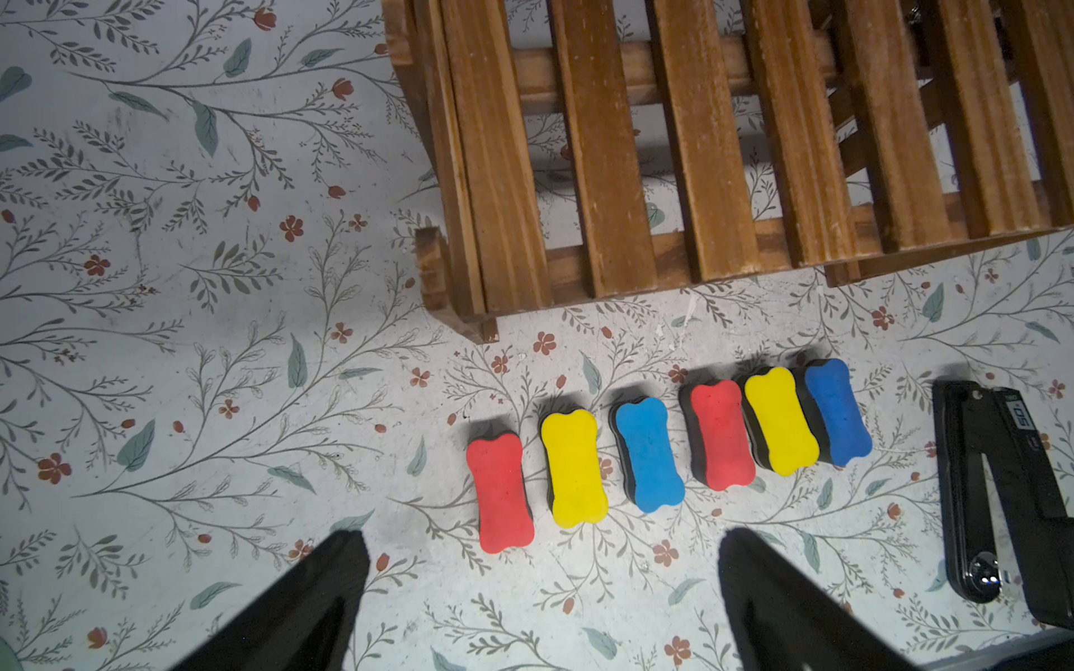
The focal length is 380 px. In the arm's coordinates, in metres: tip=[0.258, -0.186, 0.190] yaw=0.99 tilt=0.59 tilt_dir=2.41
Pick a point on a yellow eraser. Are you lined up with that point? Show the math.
Yellow eraser: at (568, 431)
Spot straight below the gripper: (513, 445)
Error right in the picture ≈ 0.038 m
Error up in the picture ≈ 0.008 m
Picture right, in the arm's axes = (cos(yaw), sin(yaw)) = (cos(0.99), sin(0.99)) = (0.549, 0.836)
Picture up, in the arm's axes = (-sin(yaw), cos(yaw)) = (-0.836, 0.549)
Move = error right * picture right + error up * picture up = 0.038 * (0.549, 0.836) + 0.008 * (-0.836, 0.549) = (0.014, 0.036) m
New position = tip + move = (0.258, -0.186) + (0.014, 0.036) = (0.272, -0.150) m
Distance to move = sqrt(0.014^2 + 0.036^2) = 0.039 m
Lined up (within 0.02 m)? 0.039 >= 0.02, so no
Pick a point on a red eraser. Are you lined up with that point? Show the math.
Red eraser: at (494, 457)
Spot straight below the gripper: (513, 445)
Error right in the picture ≈ -0.012 m
Error up in the picture ≈ -0.007 m
Picture right, in the arm's axes = (cos(yaw), sin(yaw)) = (cos(0.99), sin(0.99)) = (0.549, 0.836)
Picture up, in the arm's axes = (-sin(yaw), cos(yaw)) = (-0.836, 0.549)
Move = error right * picture right + error up * picture up = -0.012 * (0.549, 0.836) + (-0.007) * (-0.836, 0.549) = (-0.001, -0.014) m
New position = tip + move = (0.258, -0.186) + (-0.001, -0.014) = (0.257, -0.200) m
Distance to move = sqrt((-0.001)^2 + (-0.014)^2) = 0.014 m
Lined up (within 0.02 m)? 0.014 < 0.02, so yes
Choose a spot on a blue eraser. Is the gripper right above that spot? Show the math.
Blue eraser: at (639, 420)
Spot straight below the gripper: (513, 445)
Error right in the picture ≈ 0.087 m
Error up in the picture ≈ 0.014 m
Picture right, in the arm's axes = (cos(yaw), sin(yaw)) = (cos(0.99), sin(0.99)) = (0.549, 0.836)
Picture up, in the arm's axes = (-sin(yaw), cos(yaw)) = (-0.836, 0.549)
Move = error right * picture right + error up * picture up = 0.087 * (0.549, 0.836) + 0.014 * (-0.836, 0.549) = (0.036, 0.080) m
New position = tip + move = (0.258, -0.186) + (0.036, 0.080) = (0.294, -0.106) m
Distance to move = sqrt(0.036^2 + 0.080^2) = 0.088 m
Lined up (within 0.02 m)? 0.088 >= 0.02, so no
